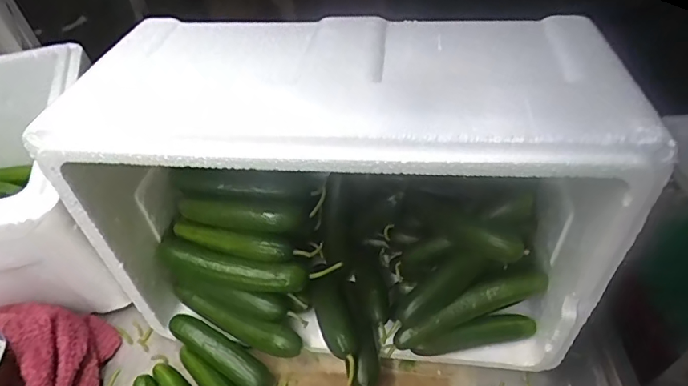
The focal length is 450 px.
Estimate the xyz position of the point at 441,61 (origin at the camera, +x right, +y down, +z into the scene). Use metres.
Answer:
(0.085, -0.115, 0.394)

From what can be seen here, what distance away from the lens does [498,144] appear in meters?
0.278

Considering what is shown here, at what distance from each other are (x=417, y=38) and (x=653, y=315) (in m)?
1.005

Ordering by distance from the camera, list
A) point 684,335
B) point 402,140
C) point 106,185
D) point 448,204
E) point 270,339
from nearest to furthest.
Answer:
point 402,140, point 106,185, point 448,204, point 270,339, point 684,335

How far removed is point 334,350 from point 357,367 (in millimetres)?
27

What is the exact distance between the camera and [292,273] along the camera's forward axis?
1.487 feet

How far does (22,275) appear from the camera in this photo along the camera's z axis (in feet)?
1.543

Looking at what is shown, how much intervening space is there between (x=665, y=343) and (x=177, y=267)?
1097 millimetres

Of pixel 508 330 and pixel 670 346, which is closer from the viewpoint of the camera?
pixel 508 330

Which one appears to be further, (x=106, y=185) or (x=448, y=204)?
(x=448, y=204)

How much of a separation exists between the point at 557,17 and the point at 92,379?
572mm

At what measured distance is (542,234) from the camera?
427mm

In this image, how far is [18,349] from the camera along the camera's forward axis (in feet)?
1.425

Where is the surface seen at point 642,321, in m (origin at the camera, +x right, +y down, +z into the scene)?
(0.696, 0.300, 1.042)

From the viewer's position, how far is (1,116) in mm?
605

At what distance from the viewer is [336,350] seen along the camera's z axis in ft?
1.408

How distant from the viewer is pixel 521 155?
278mm

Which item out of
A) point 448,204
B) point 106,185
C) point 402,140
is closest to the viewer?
point 402,140

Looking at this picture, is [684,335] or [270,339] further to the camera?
[684,335]

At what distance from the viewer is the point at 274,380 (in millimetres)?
481

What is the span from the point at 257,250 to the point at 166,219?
111 millimetres

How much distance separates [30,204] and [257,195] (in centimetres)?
20.1

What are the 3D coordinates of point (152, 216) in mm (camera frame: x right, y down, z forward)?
(-194, 24, 462)
